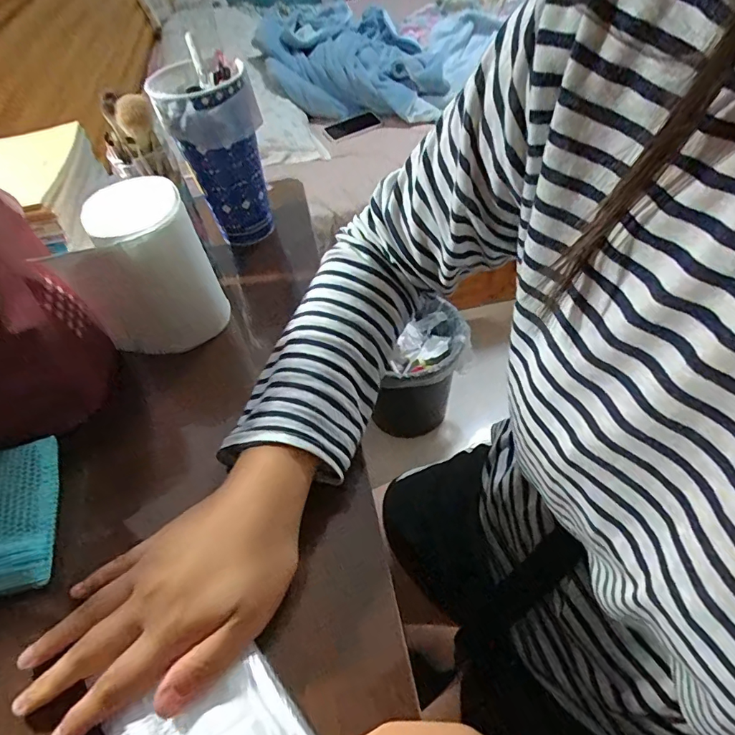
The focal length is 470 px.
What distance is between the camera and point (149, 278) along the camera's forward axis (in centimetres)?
37.2

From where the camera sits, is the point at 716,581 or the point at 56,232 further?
the point at 56,232

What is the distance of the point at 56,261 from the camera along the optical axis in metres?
0.350

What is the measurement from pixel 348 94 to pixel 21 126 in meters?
0.822

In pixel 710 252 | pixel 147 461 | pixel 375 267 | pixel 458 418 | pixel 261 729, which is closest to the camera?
pixel 710 252

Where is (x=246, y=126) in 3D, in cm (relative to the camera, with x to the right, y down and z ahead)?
(-11.2, -22.4, 43.6)

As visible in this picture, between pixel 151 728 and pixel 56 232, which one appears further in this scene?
pixel 56 232

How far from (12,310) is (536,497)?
423mm

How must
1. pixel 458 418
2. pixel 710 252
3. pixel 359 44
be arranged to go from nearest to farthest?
pixel 710 252, pixel 458 418, pixel 359 44

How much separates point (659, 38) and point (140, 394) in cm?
40.2

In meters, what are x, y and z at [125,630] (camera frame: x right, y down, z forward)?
(-0.134, 0.146, 0.260)

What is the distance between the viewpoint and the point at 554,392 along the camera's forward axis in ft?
0.835

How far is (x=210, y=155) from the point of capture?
439mm

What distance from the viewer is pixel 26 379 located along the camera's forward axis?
1.098 feet

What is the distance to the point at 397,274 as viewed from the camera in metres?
0.363

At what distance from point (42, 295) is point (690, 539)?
17.05 inches

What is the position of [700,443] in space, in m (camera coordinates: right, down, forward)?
(0.136, 0.031, 0.191)

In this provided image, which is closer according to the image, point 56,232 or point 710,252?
point 710,252

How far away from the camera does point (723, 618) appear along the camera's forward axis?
0.623 feet

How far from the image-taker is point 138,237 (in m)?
0.343

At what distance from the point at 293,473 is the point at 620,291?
206 mm

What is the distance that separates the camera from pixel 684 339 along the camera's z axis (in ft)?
0.613

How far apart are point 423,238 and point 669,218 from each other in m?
0.173
